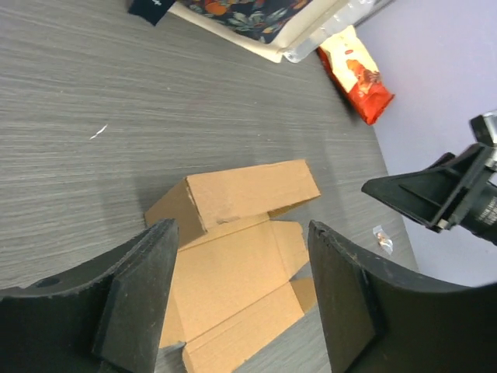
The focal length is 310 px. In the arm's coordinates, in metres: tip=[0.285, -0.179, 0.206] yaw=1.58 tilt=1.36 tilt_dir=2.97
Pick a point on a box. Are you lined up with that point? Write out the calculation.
Box: pixel (235, 299)
Going straight down, the gripper lands at: (113, 271)
Offset right in the picture ≈ 0.145 m
Offset up in the picture ≈ -0.017 m
Picture right, in the arm's axes = (cos(yaw), sin(yaw)) = (cos(1.58), sin(1.58)) = (-0.009, 1.000)
Picture up, in the arm's axes = (-sin(yaw), cos(yaw)) = (-1.000, -0.009)
Move = offset right × picture right + offset up × picture up = 0.145 × (-0.009, 1.000) + (-0.017) × (-1.000, -0.009) = (0.016, 0.145) m
New position = tip + move = (0.285, -0.179) + (0.016, 0.145) = (0.301, -0.034) m
Distance to move = √(0.016² + 0.145²) = 0.146 m
Lined up (within 0.02 m)? 0.146 ≥ 0.02, so no
